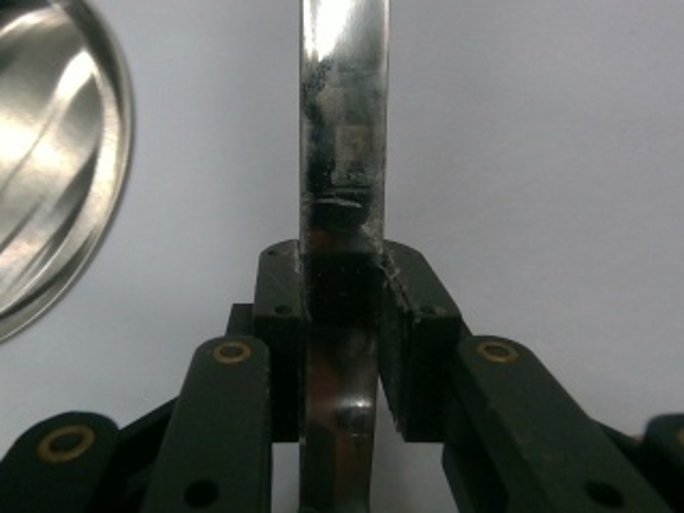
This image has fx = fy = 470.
1. From the camera's viewpoint, is the handle seen at <340, 105> closer in than the spot at <477, 148>?
yes
2. camera to the spot at <118, 253> distance pls
Give it in mm. Leave out the unit.
142
3. Out of the spot at <396, 281> and the spot at <242, 268>, which is closer in?
spot at <396, 281>
4. Camera-to-spot at <417, 221> range, in mm? Leave out the unit.
135
5. Give the depth of the spot at <646, 33> relative to the camera. Give it in mm. Leave out the unit.
137
